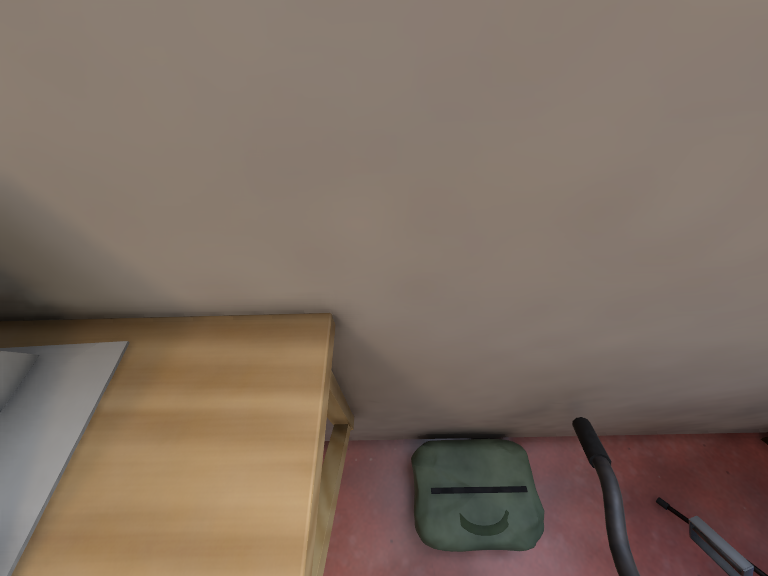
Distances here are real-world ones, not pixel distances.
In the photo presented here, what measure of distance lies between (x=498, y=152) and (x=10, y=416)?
1.471 feet

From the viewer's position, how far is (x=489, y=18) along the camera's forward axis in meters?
0.123

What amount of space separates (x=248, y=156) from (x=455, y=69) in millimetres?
121

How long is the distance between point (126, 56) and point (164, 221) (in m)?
0.105

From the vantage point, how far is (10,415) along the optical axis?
25.5cm

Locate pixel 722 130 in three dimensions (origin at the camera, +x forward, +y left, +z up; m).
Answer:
(0.162, -0.190, 0.088)

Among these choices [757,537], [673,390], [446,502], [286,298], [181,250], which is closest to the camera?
[181,250]

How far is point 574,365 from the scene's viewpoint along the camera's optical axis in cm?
45.3

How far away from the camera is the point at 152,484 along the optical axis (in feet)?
0.737

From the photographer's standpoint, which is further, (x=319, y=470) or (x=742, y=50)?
(x=319, y=470)

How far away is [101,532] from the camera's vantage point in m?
0.208

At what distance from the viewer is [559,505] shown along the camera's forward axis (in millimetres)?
890

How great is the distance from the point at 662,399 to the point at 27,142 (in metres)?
0.981

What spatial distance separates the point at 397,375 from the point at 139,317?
351 millimetres

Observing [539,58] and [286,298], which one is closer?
[539,58]

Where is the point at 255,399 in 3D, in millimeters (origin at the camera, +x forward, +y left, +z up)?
(261, 116, -100)

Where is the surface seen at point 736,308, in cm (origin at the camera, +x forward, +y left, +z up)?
(31.9, -38.9, -2.3)

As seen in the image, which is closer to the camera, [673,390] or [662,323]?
[662,323]

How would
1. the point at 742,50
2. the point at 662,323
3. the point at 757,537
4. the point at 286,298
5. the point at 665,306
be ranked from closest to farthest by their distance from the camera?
the point at 742,50, the point at 286,298, the point at 665,306, the point at 662,323, the point at 757,537

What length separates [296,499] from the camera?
21.7 cm

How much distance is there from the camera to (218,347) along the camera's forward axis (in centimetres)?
29.2

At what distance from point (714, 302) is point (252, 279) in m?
0.476

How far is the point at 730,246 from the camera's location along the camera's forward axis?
238 millimetres
